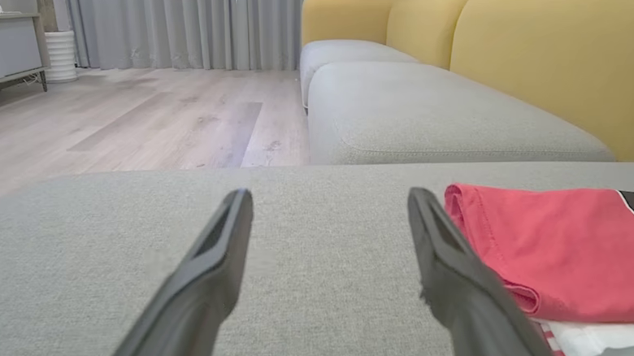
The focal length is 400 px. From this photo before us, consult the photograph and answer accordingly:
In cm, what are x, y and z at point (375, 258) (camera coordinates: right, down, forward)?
(4.5, 6.2, 30.6)

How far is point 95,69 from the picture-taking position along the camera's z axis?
3.466m

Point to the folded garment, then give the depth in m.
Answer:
(604, 258), 0.258 m

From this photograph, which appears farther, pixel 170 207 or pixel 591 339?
pixel 170 207

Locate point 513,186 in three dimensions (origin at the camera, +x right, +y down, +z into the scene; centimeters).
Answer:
(21.5, 0.9, 42.7)

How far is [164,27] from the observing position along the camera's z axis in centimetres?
347.4

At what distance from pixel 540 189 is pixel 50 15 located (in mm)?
3424

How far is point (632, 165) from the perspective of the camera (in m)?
0.530

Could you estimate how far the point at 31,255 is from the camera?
0.319 meters

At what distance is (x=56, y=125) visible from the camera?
1922 mm

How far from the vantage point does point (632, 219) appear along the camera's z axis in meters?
0.290

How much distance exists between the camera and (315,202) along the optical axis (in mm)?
389

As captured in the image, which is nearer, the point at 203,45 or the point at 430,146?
the point at 430,146

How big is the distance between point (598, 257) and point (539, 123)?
1.979 feet

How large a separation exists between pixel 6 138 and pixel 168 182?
1749 millimetres

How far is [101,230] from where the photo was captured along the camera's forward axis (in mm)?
352

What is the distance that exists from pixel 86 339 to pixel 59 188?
275 millimetres

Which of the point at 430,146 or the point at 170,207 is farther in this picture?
the point at 430,146
